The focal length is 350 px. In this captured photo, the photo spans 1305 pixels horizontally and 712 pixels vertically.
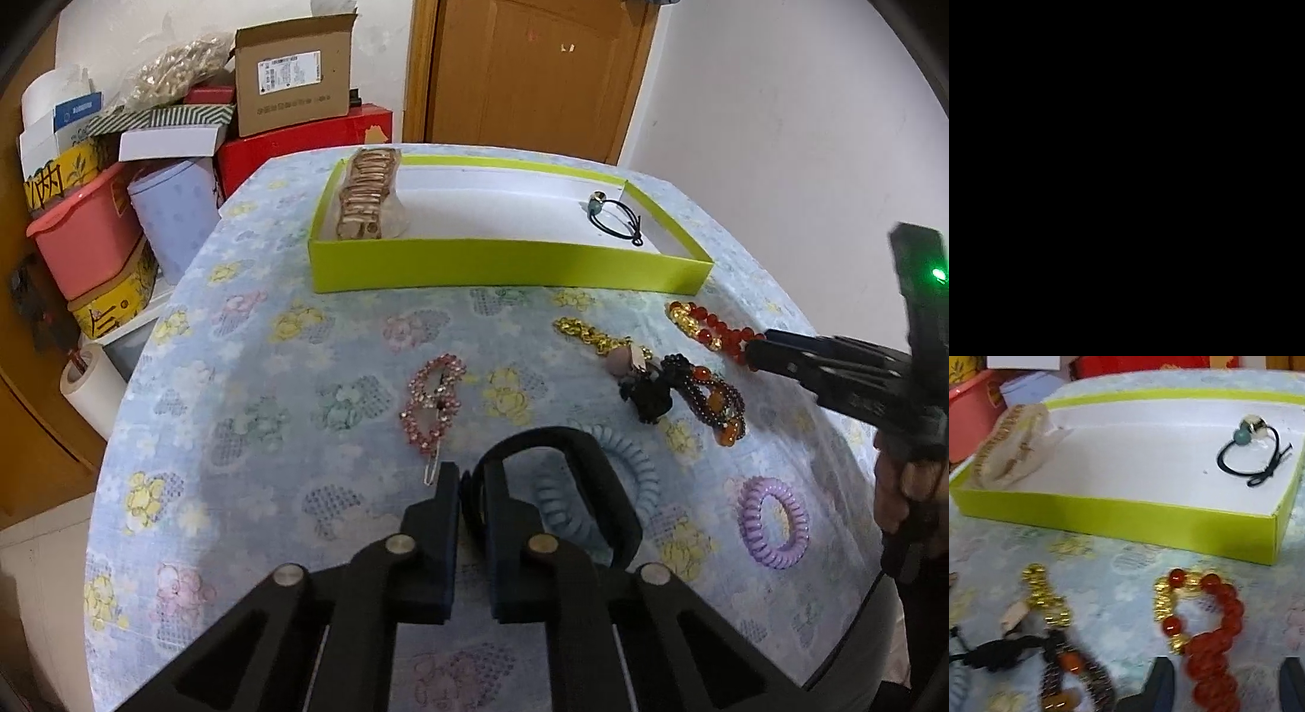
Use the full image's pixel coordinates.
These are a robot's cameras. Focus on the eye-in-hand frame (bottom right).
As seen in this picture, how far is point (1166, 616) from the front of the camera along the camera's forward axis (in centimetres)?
15.7

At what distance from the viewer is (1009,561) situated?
232 millimetres

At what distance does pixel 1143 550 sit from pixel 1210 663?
87 millimetres

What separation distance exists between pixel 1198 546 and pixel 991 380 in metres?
0.881

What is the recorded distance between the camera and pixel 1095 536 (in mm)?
222

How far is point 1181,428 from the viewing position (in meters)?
0.298

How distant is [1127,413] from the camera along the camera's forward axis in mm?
329

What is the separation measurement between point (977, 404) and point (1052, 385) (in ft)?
0.700

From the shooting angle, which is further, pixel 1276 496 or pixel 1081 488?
pixel 1081 488

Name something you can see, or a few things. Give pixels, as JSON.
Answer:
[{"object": "red bead bracelet", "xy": [1212, 637]}]

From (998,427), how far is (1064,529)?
0.150 meters

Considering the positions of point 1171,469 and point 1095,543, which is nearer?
point 1095,543

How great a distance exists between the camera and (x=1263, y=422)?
0.244m

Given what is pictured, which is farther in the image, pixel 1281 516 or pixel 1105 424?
pixel 1105 424

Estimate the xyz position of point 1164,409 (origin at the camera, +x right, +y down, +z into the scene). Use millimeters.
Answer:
(29, -112, 306)

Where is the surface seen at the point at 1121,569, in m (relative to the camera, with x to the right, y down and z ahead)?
(-0.003, 0.019, 0.194)

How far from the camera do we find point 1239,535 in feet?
0.530

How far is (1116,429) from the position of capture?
13.06 inches
